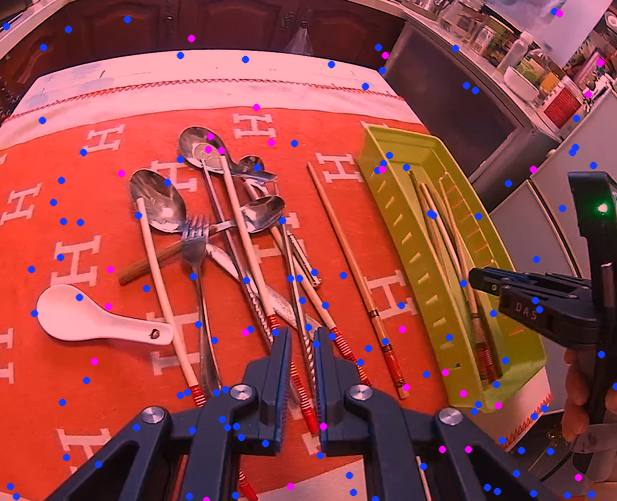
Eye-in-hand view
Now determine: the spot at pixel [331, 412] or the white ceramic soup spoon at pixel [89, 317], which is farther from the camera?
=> the white ceramic soup spoon at pixel [89, 317]
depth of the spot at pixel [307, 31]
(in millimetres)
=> about 760 millimeters
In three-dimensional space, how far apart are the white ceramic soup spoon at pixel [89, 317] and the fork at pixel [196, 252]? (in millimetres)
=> about 96 millimeters
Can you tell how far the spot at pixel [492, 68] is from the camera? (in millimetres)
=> about 642 millimeters
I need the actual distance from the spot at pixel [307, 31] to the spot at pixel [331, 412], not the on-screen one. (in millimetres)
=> about 1029 millimeters
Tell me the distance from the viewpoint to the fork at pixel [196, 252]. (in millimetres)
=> about 198 millimeters
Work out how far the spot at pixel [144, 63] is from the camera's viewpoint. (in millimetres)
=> about 338 millimeters
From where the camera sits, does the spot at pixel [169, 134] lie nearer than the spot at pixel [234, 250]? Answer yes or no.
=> no
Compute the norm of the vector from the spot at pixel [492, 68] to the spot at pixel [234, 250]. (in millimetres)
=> about 949 millimeters
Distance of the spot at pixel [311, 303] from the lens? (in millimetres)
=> about 226 millimeters
